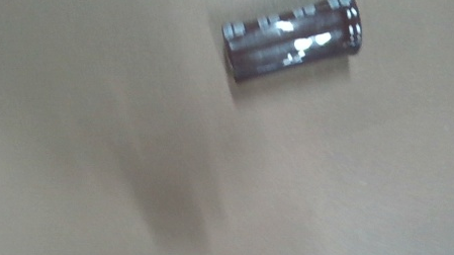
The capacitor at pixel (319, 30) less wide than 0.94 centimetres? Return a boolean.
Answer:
false
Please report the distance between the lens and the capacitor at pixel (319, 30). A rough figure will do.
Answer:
18 centimetres
